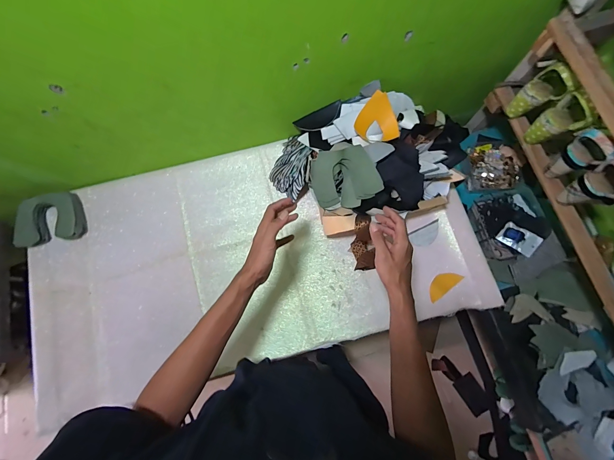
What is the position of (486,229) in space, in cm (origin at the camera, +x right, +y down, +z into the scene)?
(54.5, -0.1, 88.4)

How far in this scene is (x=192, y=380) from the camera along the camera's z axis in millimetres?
420

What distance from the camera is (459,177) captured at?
72.5 centimetres

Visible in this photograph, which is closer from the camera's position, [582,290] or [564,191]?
[564,191]

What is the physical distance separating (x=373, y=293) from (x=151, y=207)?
66.5 centimetres

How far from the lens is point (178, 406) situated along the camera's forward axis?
0.41 meters

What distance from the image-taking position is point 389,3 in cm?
54.8

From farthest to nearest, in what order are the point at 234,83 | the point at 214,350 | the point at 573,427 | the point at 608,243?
the point at 608,243, the point at 573,427, the point at 234,83, the point at 214,350

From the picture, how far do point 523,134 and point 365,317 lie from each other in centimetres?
63.0

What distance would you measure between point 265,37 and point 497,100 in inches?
25.53

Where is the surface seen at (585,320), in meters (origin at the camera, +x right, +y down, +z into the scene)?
(0.791, 0.258, 0.828)

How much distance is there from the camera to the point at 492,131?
107.7cm

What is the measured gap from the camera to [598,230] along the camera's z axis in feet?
3.14

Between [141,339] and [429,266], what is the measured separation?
0.78 meters

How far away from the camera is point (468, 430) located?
4.357 feet

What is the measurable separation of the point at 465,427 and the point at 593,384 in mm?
723

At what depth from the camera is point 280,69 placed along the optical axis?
0.64 m

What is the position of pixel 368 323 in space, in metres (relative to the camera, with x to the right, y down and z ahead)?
(0.160, 0.245, 0.760)

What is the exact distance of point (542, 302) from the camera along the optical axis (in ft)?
2.86

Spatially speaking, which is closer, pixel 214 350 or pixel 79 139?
pixel 214 350

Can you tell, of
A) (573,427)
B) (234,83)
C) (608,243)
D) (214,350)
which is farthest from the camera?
(608,243)

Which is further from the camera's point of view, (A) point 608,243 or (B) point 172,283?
(A) point 608,243

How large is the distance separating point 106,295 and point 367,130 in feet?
2.58
